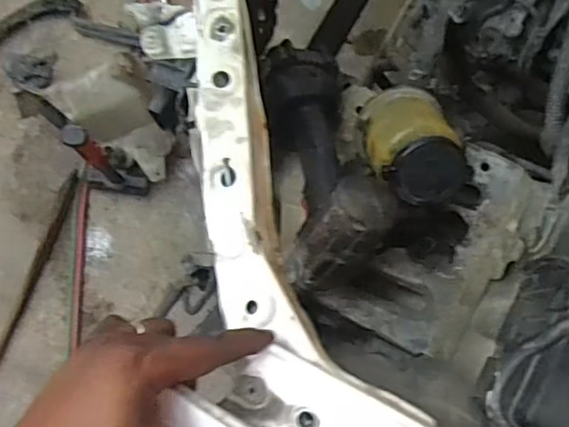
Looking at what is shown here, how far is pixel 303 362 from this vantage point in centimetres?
38.5

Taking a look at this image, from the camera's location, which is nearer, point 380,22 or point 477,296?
point 477,296

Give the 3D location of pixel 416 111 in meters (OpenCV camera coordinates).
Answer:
(0.119, -0.091, 0.542)

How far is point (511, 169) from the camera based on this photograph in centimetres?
64.7

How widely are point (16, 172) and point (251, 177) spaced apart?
1051 mm

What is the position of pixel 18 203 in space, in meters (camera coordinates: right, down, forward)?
(-0.591, -0.022, 1.322)

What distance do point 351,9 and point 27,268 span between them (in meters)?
0.849

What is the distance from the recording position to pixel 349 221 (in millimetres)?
499

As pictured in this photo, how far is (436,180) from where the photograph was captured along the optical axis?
515mm

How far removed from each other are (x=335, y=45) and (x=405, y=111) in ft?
1.943

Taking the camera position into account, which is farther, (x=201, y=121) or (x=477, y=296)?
(x=477, y=296)

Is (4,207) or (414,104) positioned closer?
(414,104)

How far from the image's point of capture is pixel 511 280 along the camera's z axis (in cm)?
61.6

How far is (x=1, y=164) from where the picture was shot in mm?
1348

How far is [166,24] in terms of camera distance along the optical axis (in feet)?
1.757

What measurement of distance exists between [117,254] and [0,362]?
323 millimetres

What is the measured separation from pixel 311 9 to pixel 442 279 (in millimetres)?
973

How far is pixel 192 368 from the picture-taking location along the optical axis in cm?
35.1

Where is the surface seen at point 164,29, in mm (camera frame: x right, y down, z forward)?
(-107, -165, 535)

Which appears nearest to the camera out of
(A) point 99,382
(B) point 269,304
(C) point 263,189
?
(A) point 99,382

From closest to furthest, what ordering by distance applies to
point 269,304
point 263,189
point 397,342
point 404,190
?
point 269,304
point 263,189
point 404,190
point 397,342

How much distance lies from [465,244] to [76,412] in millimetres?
444

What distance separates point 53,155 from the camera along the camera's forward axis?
52.08 inches
